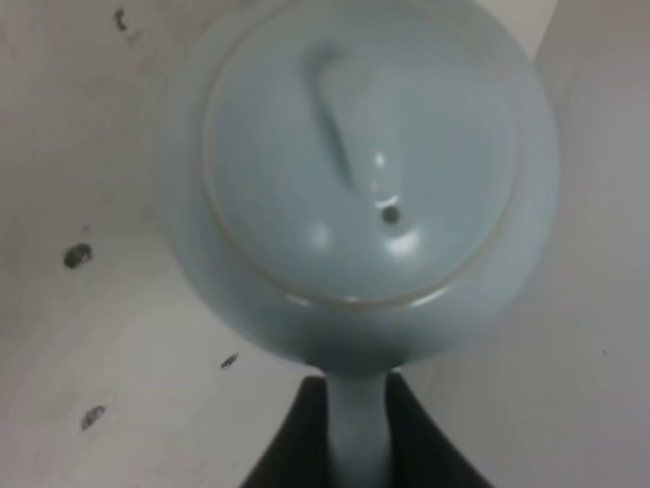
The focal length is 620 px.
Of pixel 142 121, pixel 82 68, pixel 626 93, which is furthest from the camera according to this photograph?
pixel 626 93

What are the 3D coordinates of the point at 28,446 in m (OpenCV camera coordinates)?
(-0.114, 0.077, 0.238)

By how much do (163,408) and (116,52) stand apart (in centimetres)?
16.8

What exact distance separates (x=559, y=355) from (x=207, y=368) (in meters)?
0.26

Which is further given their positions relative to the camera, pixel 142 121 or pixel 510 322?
pixel 510 322

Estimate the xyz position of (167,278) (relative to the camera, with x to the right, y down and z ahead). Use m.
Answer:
(-0.064, 0.013, 0.246)

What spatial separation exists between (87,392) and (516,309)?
0.31m

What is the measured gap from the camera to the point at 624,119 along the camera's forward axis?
38.7 centimetres

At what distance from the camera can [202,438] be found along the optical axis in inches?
12.80

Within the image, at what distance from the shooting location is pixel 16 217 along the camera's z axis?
187 mm

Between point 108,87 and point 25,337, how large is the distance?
9.0cm

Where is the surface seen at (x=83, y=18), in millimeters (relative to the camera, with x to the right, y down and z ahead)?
(-67, -62, 172)

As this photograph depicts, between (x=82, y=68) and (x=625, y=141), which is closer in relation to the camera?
(x=82, y=68)

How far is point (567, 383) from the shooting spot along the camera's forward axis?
1.417ft

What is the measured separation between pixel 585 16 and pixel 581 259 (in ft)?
0.50

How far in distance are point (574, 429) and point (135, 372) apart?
313mm

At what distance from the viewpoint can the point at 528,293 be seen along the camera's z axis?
44.1 cm

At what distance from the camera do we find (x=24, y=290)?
20.2 cm

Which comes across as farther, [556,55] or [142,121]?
[556,55]

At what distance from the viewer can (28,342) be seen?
214mm

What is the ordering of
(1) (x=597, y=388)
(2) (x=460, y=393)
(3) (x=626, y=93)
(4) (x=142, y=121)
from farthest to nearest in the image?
(2) (x=460, y=393) > (1) (x=597, y=388) > (3) (x=626, y=93) > (4) (x=142, y=121)

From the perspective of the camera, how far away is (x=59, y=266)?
0.21m

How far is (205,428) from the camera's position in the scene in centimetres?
32.2
